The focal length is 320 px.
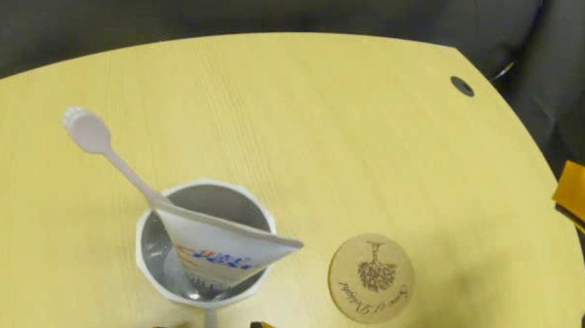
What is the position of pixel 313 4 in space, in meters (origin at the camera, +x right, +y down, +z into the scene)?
(0.062, -0.335, 0.517)

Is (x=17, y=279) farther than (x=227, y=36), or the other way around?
(x=227, y=36)

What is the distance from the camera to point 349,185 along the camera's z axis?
30.0 cm

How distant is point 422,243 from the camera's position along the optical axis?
28.6cm

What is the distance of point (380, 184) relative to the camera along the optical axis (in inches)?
12.19

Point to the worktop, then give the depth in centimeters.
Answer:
(13, 250), 17.7 centimeters

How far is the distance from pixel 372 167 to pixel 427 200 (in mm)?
74

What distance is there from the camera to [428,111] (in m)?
0.403

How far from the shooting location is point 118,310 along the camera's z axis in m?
0.182

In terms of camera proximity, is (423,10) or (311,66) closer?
(311,66)

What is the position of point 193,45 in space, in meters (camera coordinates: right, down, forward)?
(-0.122, -0.186, 0.381)

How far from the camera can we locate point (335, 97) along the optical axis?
370 mm

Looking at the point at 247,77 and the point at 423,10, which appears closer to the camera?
the point at 247,77

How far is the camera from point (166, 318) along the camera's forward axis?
0.625 ft

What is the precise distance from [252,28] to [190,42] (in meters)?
0.168

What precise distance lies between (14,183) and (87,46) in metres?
0.304

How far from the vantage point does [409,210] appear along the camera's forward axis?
0.993 feet

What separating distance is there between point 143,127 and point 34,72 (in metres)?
0.213
